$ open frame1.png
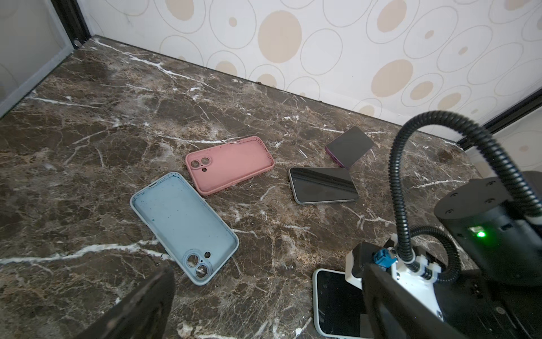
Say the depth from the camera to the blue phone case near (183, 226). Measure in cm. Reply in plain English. Its depth is about 26.5 centimeters.
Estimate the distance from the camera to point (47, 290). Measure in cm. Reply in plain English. It's about 19.7 centimeters away.
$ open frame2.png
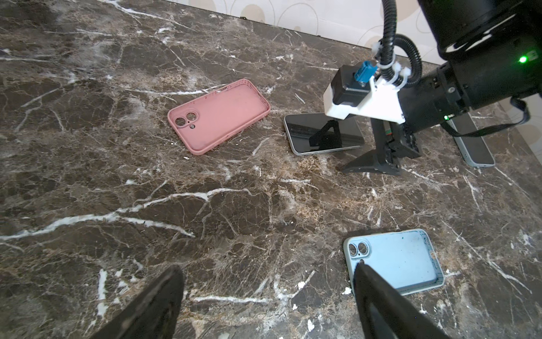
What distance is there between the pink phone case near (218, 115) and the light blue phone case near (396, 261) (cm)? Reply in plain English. I'd say 33.0 centimeters.
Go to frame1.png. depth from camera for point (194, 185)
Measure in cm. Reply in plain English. Maybe 29.6 centimeters.
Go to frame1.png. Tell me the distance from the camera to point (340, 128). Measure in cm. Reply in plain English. About 50.4 centimeters.
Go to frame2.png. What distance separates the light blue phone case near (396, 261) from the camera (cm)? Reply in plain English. Depth: 27.3 centimeters.
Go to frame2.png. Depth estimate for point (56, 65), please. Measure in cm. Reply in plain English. Approximately 26.6 centimeters.
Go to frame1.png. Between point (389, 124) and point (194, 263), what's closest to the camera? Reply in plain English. Point (194, 263) is in front.
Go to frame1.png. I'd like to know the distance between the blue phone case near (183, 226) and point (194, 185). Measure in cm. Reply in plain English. Estimated: 6.0 centimeters.
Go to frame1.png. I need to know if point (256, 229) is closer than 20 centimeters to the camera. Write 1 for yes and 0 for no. 0
